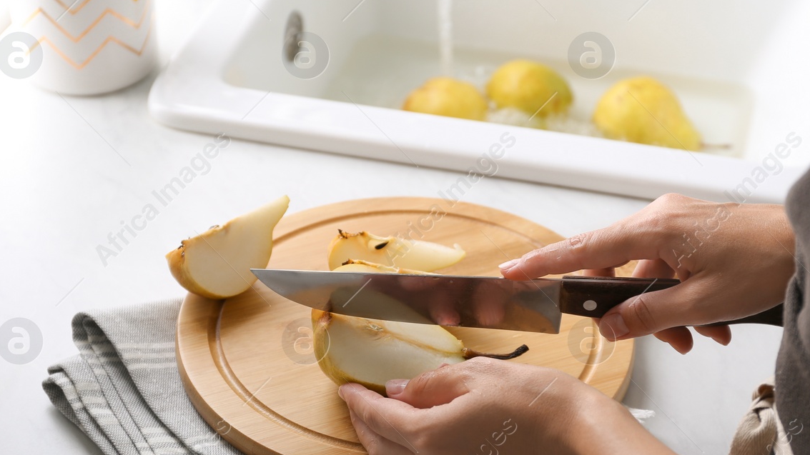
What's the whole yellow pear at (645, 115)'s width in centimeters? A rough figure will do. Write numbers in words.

five centimetres

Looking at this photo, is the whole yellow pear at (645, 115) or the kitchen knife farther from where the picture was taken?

the whole yellow pear

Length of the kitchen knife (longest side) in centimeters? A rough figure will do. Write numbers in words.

twenty-nine centimetres

